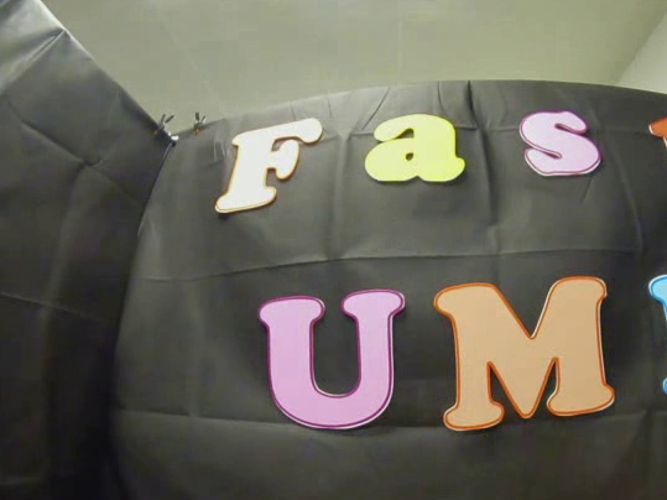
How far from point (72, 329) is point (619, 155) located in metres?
1.301

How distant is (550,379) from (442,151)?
602 mm

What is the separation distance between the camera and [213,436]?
684 millimetres

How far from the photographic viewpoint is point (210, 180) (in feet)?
3.403

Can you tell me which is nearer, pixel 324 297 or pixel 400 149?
pixel 324 297

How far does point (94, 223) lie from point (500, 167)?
0.938m

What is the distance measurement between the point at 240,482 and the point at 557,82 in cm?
136.1

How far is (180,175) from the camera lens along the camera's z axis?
1.093 metres

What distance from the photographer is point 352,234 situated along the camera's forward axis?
82.0cm

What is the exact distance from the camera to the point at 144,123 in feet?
3.362

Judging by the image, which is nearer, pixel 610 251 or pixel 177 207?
pixel 610 251

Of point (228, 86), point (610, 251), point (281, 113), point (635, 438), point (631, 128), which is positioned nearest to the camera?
point (635, 438)

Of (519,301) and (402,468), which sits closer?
(402,468)

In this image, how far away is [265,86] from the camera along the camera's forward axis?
7.554 feet

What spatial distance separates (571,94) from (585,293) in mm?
660

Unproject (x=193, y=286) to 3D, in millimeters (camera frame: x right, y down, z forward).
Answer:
(-334, 84, 889)

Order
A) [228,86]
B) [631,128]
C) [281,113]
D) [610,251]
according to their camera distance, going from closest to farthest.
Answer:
[610,251] < [631,128] < [281,113] < [228,86]

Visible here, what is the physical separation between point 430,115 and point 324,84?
1.640 metres

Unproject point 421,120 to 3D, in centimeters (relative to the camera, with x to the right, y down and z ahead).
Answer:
(20.2, -37.7, 92.0)

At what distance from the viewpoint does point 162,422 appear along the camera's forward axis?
2.390 ft

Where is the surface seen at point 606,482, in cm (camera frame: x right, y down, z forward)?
(46.7, 43.4, 43.4)

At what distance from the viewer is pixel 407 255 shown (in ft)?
2.483

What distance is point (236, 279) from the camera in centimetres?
85.9
